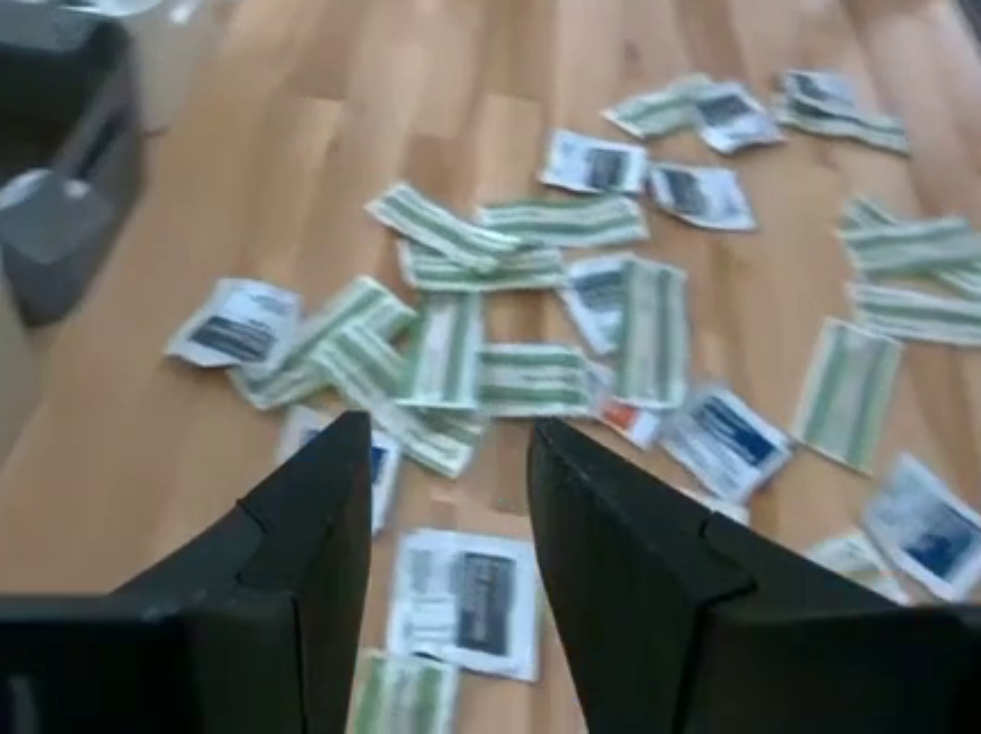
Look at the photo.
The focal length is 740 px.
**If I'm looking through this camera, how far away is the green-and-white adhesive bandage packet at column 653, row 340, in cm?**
35.7 centimeters.

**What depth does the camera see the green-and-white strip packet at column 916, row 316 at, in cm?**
38.0 centimeters.

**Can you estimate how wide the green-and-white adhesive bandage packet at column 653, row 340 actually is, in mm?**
34 millimeters.

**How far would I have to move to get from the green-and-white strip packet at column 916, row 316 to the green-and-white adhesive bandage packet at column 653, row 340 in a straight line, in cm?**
14.9 centimeters.

